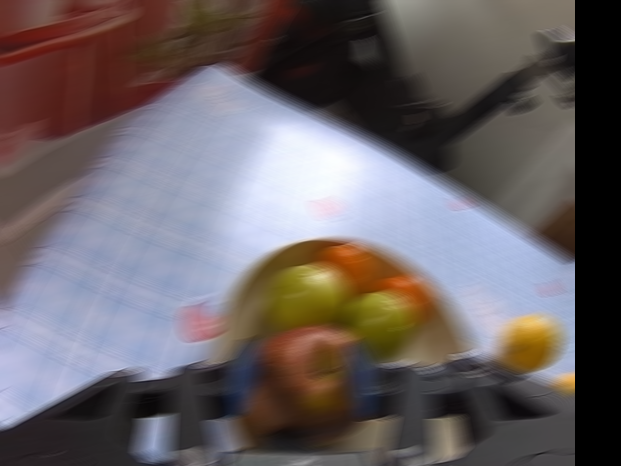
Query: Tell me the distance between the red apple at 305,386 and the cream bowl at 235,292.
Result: 8 centimetres
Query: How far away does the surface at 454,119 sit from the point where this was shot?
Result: 91 centimetres
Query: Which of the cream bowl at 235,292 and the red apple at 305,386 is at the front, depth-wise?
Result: the red apple
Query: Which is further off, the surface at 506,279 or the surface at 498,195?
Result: the surface at 498,195
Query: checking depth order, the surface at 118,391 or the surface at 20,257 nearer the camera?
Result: the surface at 118,391
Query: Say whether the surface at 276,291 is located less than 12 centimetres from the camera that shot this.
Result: no
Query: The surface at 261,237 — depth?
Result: 27 centimetres
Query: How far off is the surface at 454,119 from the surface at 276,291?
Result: 91 centimetres
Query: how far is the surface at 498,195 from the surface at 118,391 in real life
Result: 140 centimetres
